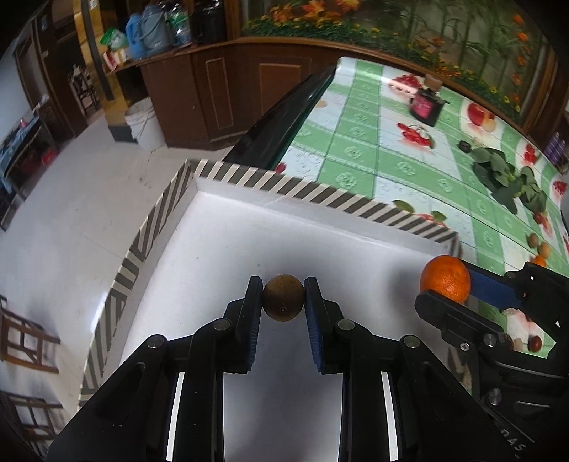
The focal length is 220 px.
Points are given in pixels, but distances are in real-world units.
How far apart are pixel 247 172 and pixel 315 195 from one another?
0.05m

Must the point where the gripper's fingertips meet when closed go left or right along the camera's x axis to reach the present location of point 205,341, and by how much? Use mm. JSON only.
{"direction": "left", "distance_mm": 27}

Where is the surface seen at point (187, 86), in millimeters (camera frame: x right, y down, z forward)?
(-538, -830, 960)

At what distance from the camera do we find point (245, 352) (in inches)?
2.72

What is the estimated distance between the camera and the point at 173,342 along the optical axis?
6.8 centimetres

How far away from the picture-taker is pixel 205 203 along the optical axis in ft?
0.56

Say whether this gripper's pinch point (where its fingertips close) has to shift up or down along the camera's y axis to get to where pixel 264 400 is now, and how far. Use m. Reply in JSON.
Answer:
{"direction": "down", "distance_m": 0.068}

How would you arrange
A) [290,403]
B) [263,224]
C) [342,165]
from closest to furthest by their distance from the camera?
[290,403] → [263,224] → [342,165]

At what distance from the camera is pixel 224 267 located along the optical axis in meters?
0.15

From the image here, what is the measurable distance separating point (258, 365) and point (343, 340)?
72mm

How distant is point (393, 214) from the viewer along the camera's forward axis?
14.8 cm

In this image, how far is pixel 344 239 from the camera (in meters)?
0.16

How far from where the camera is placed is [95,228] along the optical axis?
1.06 meters

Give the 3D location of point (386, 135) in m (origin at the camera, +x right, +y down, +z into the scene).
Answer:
(0.146, -0.136, 0.260)

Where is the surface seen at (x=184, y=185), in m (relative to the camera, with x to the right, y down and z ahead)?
(-0.077, -0.037, 0.159)

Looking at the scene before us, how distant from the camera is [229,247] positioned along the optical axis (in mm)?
154

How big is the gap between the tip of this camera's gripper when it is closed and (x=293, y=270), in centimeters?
2.2

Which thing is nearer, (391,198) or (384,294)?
(384,294)

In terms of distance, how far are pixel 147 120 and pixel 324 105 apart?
1500 millimetres

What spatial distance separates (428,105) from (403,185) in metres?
0.21

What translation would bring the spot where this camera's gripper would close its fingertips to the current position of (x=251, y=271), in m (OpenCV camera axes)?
(-0.020, -0.008, 0.016)

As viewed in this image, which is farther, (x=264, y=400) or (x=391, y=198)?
(x=391, y=198)

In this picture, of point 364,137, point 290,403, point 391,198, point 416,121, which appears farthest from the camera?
point 416,121

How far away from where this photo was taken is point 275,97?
3.612 ft

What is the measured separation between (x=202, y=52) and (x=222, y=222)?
1.19m

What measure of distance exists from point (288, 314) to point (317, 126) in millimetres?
235

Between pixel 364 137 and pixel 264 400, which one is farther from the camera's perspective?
pixel 364 137
